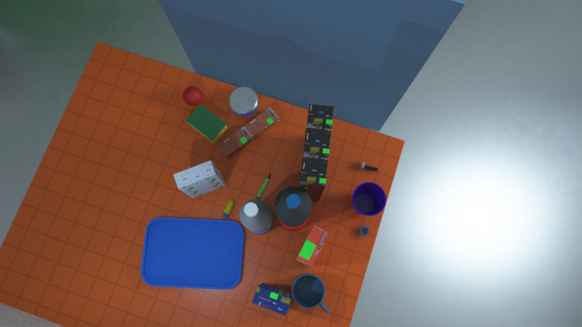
Query: From where this photo was taken, how far away is the ball located at [192, 95]?
Result: It's 129 centimetres away.
Query: Determine the distance from the ball located at [192, 95] to the sponge located at [207, 123].
Result: About 9 centimetres, straight-line.
Query: Of the box located at [312, 246] and the plug located at [228, 209], which is a longer way from the camera?
Result: My answer is the plug.
Query: What's the distance to point [393, 326] from the camera position?
Result: Somewhere near 209 centimetres.
Query: depth check: point [463, 189] vs the sponge located at [207, 123], which is farther
Result: Farther: point [463, 189]
Query: At what distance from the camera does point [278, 91] appear?
Result: It's about 222 centimetres away.
